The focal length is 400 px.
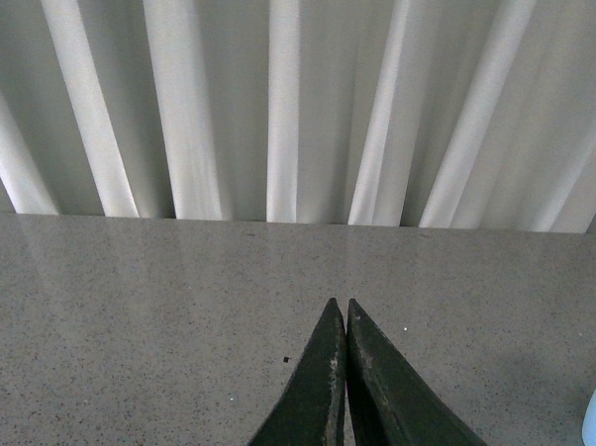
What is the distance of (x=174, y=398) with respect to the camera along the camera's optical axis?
0.372m

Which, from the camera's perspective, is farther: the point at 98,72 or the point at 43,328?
the point at 98,72

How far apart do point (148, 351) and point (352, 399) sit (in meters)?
0.389

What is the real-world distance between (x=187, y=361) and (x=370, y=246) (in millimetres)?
318

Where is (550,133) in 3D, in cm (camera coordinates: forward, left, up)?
(57.9, -37.3, 13.3)

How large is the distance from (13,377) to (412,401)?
45.7 cm

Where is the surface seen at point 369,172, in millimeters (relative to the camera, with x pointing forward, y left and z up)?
(595, -108, 76)

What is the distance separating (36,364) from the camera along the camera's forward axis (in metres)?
0.400

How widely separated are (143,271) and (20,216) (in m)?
0.290

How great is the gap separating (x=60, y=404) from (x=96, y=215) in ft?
1.333

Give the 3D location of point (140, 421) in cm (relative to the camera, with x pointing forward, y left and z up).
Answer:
(35.0, 14.2, -17.9)

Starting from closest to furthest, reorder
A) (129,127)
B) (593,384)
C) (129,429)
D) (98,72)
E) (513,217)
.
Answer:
(129,429)
(593,384)
(98,72)
(129,127)
(513,217)

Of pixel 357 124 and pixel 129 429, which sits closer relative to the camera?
pixel 129 429

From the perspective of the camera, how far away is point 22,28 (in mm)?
527

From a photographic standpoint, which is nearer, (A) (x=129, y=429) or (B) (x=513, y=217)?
(A) (x=129, y=429)

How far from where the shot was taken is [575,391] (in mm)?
393

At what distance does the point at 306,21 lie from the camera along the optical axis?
0.483m

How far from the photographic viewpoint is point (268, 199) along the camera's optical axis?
0.633 metres

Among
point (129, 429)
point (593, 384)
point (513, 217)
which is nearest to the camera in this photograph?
point (129, 429)

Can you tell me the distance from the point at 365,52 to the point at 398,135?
0.122m

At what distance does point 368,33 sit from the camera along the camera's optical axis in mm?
529

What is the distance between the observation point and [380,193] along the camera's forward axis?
618 millimetres

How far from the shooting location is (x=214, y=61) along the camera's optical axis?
53.1 cm
